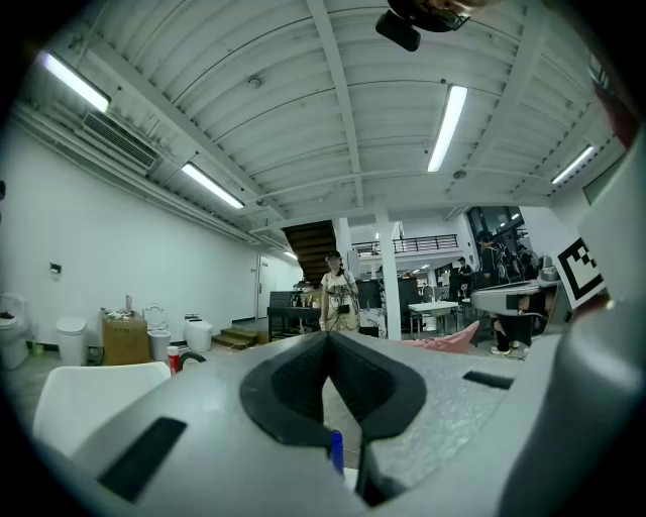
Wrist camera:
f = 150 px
[request] How far from the camera would you say the spot at pixel x=267, y=130 is? Answer in a sentence.
[reply] The image puts the spot at pixel x=267, y=130 at a depth of 1.45 metres.
[request] Which object, the spot at pixel x=217, y=287 or the spot at pixel x=218, y=137, has more distance to the camera? Answer in a sentence.
[reply] Out of the spot at pixel x=217, y=287 and the spot at pixel x=218, y=137, the one further from the camera is the spot at pixel x=217, y=287.
[request] what depth is the spot at pixel x=258, y=147 at
Answer in a sentence.
[reply] The spot at pixel x=258, y=147 lies at roughly 1.67 metres from the camera.
